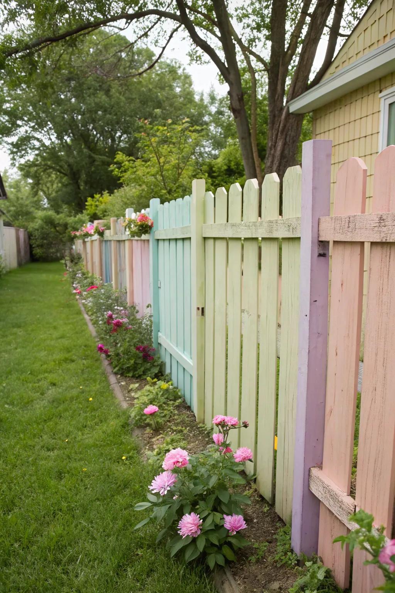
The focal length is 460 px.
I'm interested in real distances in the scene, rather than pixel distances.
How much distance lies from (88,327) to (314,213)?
6.51 m

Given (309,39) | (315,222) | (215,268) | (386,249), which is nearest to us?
(386,249)

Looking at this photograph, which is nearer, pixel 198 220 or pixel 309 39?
pixel 198 220

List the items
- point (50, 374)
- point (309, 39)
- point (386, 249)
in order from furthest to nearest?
1. point (309, 39)
2. point (50, 374)
3. point (386, 249)

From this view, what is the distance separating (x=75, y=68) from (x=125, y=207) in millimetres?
4235

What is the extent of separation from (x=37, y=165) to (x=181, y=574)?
34.8 metres

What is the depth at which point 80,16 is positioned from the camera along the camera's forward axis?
10086mm

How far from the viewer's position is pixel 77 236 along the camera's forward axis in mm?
15578

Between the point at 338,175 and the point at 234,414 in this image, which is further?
the point at 234,414

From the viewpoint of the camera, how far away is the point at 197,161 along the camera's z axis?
1808 cm

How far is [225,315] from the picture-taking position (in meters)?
3.05

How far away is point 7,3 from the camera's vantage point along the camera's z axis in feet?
31.2

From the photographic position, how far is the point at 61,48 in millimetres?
11250

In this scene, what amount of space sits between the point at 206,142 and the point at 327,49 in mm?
25143

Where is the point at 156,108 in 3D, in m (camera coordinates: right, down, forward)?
(-2.79, -12.76, 31.47)

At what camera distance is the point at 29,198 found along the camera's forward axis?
3722 cm

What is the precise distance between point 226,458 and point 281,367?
508 mm

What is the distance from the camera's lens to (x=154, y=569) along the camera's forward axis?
2125 mm

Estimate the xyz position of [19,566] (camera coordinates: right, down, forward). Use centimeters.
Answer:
(-85, 129, 221)

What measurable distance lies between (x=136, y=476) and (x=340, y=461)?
1.57m

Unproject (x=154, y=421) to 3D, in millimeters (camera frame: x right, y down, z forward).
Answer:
(-333, 958, 3553)

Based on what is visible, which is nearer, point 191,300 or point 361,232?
point 361,232

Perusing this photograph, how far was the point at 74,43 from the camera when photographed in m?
10.8
